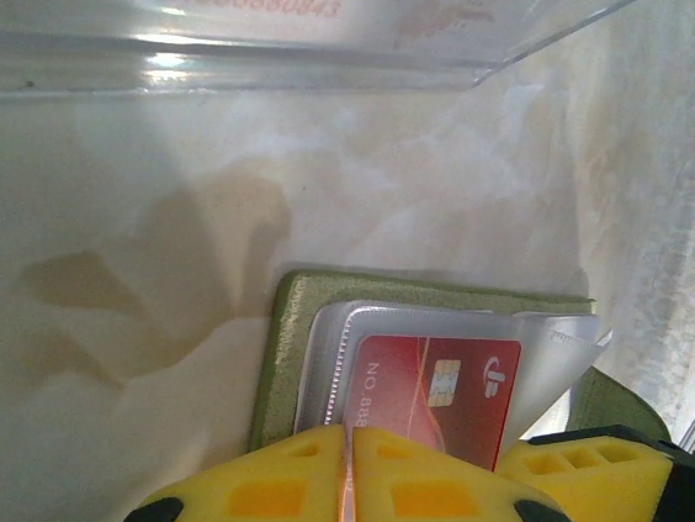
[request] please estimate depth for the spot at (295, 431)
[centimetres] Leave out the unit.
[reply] 8.9
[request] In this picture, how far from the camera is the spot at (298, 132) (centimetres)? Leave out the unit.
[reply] 8.1
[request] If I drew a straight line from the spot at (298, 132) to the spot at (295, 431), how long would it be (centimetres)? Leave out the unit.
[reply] 5.3
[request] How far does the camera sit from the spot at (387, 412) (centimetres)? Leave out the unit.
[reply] 9.8
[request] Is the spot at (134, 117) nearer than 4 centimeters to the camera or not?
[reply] no
